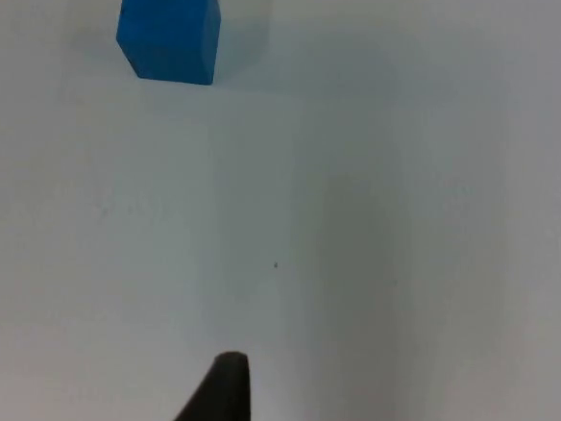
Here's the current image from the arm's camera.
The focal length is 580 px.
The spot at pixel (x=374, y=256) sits 36.2 cm from the camera.
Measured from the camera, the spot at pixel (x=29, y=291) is 35.6 cm away.
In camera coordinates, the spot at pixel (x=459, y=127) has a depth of 38.5 cm.
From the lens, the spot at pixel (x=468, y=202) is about 37.1 cm away.
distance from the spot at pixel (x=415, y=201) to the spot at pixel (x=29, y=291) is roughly 24.5 cm
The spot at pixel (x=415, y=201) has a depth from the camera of 37.1 cm.
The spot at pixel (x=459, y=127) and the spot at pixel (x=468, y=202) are 5.1 cm apart.
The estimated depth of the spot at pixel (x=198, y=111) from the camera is 38.7 cm.
